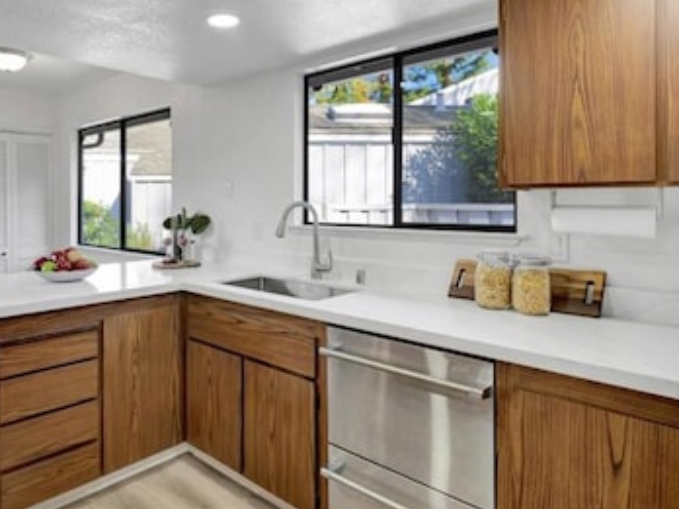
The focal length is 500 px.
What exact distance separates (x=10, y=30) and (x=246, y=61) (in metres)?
1.22

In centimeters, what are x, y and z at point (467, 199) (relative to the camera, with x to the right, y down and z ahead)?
(57, -27, 249)

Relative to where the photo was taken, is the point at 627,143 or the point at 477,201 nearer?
the point at 627,143

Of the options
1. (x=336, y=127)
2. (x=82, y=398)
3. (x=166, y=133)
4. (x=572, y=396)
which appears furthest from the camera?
(x=166, y=133)

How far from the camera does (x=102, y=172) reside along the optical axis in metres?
4.65

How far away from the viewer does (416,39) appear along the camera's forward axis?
2452 mm

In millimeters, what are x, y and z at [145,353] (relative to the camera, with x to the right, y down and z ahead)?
(-969, 485, 2420)

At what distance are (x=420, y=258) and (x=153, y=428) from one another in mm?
1563

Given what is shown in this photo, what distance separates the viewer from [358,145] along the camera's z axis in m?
2.87

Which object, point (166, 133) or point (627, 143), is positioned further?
point (166, 133)

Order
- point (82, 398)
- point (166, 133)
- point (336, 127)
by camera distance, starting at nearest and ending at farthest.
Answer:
1. point (82, 398)
2. point (336, 127)
3. point (166, 133)

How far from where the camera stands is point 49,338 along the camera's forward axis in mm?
2020

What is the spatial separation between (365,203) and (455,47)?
3.00ft

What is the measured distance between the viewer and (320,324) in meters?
2.05

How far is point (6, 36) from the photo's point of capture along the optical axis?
214 cm

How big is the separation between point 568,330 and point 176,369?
5.89ft

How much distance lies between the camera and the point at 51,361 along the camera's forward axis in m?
2.04

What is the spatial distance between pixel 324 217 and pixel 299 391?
3.80ft

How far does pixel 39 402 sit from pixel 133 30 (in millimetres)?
1717

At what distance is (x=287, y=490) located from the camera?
2.24 m

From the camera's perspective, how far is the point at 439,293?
245 cm

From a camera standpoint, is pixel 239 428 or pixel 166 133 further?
pixel 166 133

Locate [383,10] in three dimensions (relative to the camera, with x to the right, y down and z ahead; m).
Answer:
(0.17, -1.04, 2.10)
